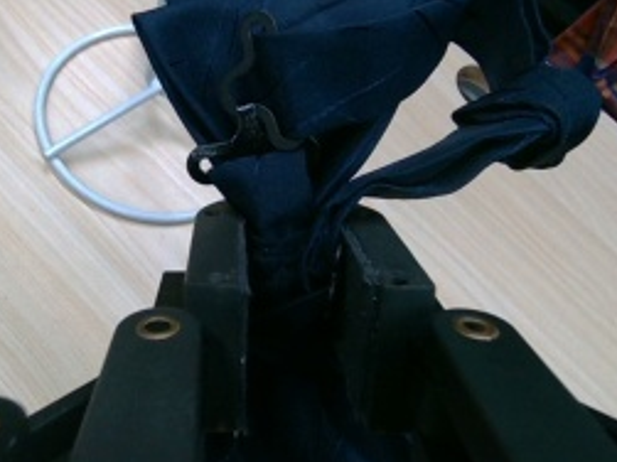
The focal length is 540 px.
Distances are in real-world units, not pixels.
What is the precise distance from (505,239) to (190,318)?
32.9 centimetres

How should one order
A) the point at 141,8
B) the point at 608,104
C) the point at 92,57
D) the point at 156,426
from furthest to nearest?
1. the point at 608,104
2. the point at 141,8
3. the point at 92,57
4. the point at 156,426

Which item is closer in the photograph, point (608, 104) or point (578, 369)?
point (578, 369)

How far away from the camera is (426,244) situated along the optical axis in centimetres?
34.2

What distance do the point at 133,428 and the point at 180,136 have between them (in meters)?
0.269

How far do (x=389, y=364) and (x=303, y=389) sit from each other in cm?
2.4

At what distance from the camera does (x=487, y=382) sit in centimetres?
6.5

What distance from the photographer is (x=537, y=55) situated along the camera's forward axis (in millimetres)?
102

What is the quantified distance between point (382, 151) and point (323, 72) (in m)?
0.272

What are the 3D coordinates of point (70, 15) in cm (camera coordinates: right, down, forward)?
(-14.8, -13.4, 31.0)

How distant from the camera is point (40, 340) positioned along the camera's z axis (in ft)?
0.765

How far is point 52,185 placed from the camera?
264 mm

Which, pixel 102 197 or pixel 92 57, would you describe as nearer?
pixel 102 197

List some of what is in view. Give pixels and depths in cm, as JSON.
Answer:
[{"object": "bunched navy cloth", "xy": [357, 52], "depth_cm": 9.4}]

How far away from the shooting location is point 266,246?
0.311 feet

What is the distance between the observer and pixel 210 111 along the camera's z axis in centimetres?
9.6

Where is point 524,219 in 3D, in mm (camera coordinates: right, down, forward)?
(144, -8, 384)

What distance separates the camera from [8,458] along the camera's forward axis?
0.052m
